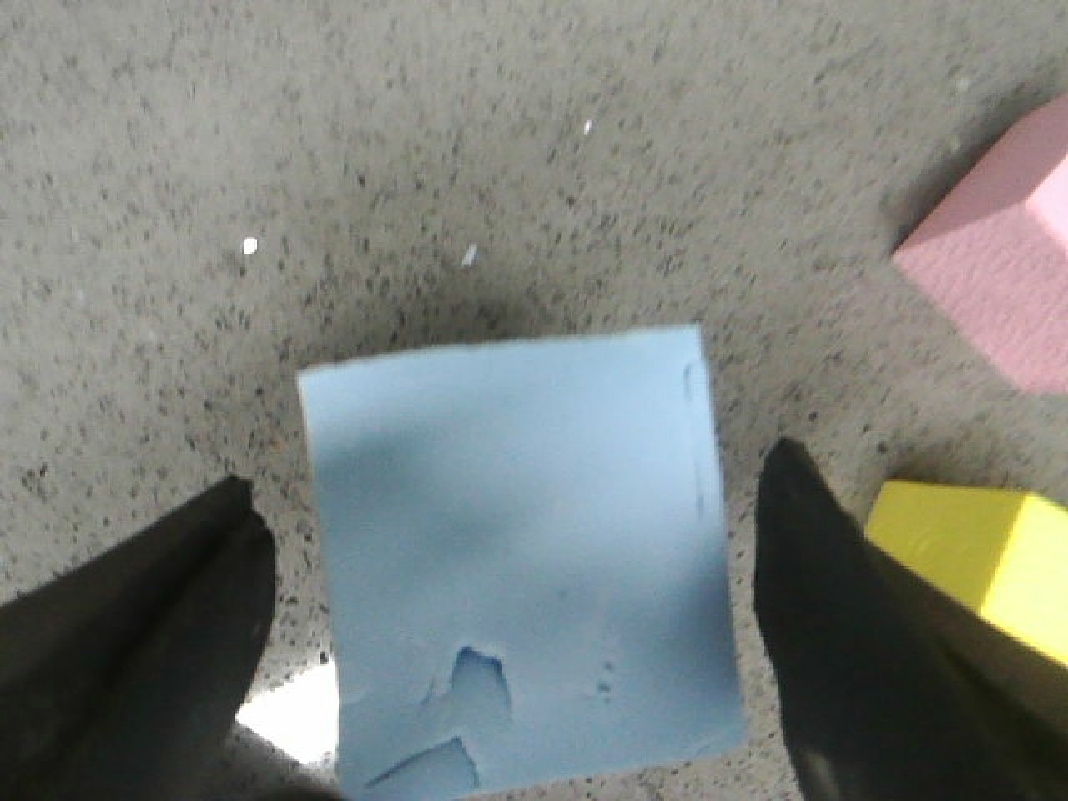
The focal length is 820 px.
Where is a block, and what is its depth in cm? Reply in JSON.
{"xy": [521, 496], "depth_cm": 11.4}
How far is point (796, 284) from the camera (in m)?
0.248
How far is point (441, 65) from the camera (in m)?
0.242
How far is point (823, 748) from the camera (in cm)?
9.1
